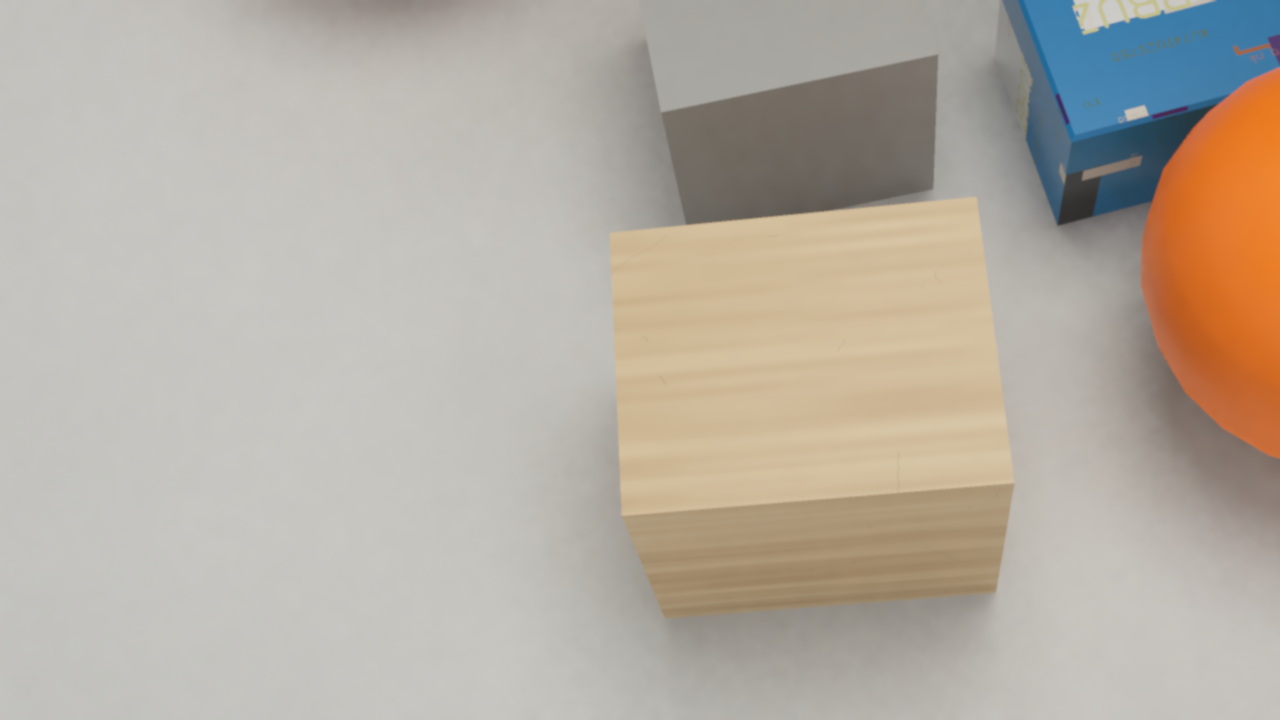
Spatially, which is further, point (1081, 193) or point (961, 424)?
point (1081, 193)

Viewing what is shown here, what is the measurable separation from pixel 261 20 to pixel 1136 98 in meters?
0.182

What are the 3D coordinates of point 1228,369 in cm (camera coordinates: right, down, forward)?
(9.3, 0.1, 29.7)

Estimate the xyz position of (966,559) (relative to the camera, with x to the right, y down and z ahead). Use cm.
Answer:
(5.4, 3.3, 31.1)

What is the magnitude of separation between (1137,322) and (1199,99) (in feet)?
0.143

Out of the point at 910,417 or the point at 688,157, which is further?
the point at 688,157

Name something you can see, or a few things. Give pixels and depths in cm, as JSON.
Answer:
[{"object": "block", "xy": [811, 409], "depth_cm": 28.6}]

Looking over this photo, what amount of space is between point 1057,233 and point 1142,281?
4.0 centimetres

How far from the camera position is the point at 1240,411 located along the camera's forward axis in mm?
301

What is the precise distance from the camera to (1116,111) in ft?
1.071

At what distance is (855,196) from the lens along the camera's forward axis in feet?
1.179

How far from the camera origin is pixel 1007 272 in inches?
13.91

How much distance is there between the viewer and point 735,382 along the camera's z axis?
11.38 inches

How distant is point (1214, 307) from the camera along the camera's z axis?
0.965ft

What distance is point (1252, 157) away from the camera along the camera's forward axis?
292mm

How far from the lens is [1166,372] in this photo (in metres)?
0.342

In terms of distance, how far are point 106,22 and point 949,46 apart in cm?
17.8

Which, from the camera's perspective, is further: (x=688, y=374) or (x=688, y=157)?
(x=688, y=157)
